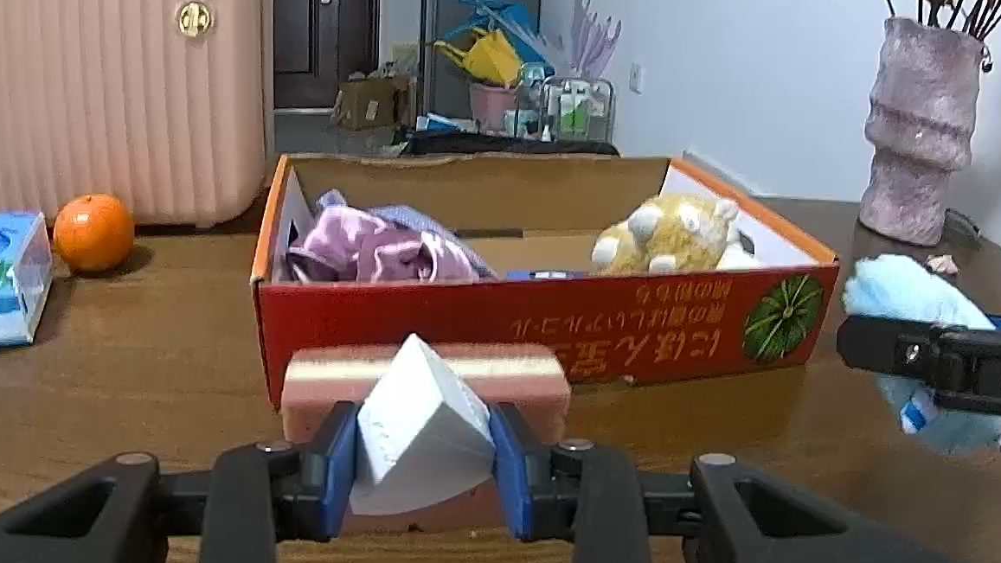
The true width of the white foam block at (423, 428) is 2.8 centimeters.
